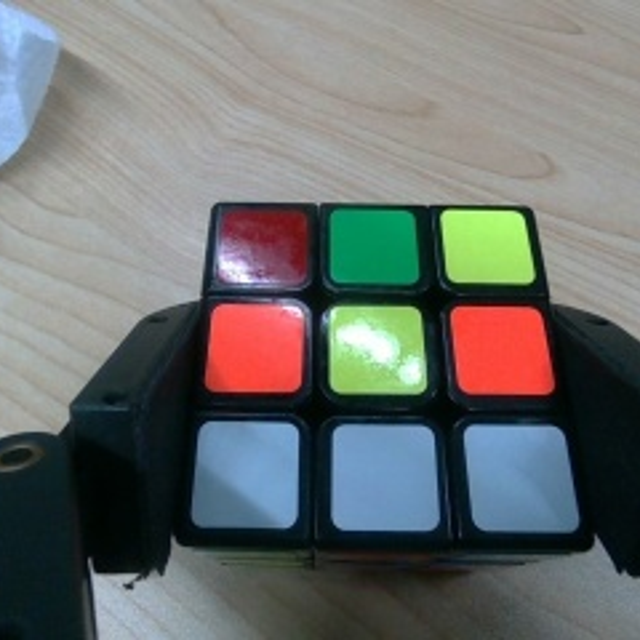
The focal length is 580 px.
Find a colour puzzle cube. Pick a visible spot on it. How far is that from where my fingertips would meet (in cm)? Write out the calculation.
Where the fingertips would meet: at (357, 353), depth ≈ 11.2 cm
Colour puzzle cube: at (380, 457), depth ≈ 8.1 cm
Forward = object depth - fingertip depth = 8.1 - 11.2 = -3.1 cm
Right of the fingertips ≈ 0.1 cm
Down from the fingertips ≈ 1.3 cm
Straight-line distance = sqrt(forward^2 + right^2 + down^2) = sqrt((-3.1)^2 + 0.1^2 + 1.3^2) = 3.4 cm
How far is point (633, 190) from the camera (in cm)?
17.0
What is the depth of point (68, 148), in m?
0.180
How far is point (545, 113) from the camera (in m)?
0.184
